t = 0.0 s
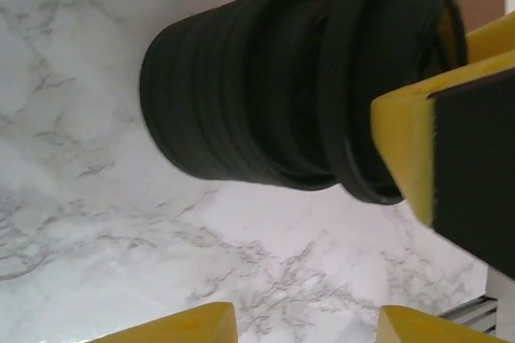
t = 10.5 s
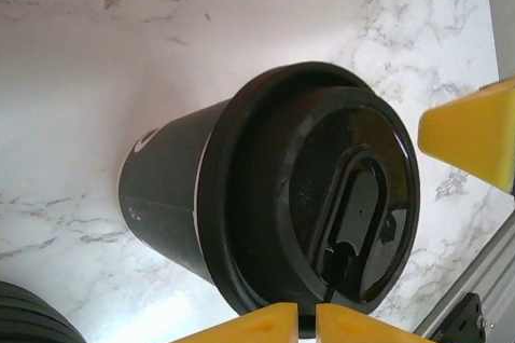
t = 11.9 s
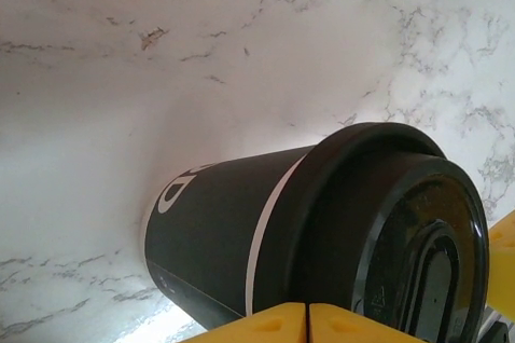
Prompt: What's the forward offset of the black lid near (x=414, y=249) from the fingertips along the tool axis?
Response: approx. 22 mm

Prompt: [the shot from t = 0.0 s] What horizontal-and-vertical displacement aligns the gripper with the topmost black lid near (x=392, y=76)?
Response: right: 24 mm and up: 41 mm

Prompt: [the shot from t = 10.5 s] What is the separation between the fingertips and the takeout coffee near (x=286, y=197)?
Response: approx. 31 mm

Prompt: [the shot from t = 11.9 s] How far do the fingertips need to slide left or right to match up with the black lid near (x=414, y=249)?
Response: right: 28 mm

